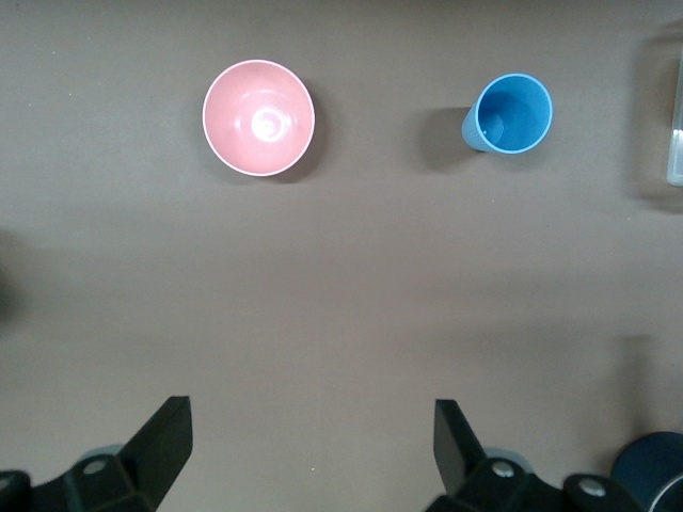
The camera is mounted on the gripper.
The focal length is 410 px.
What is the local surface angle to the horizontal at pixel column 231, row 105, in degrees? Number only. 47
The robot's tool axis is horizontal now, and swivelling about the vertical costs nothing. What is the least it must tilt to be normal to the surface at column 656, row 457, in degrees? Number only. 6
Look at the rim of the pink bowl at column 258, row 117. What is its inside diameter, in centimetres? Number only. 12.6
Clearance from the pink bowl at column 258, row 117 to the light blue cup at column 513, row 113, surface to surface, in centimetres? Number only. 17.9
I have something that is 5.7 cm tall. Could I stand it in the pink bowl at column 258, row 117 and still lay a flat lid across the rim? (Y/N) N
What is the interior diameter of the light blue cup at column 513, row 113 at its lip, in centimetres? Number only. 7.6
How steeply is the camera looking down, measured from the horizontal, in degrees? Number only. 82
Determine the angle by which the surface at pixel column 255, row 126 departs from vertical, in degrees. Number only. 79
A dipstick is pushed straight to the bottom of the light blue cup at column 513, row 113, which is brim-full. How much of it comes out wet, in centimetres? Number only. 9.9
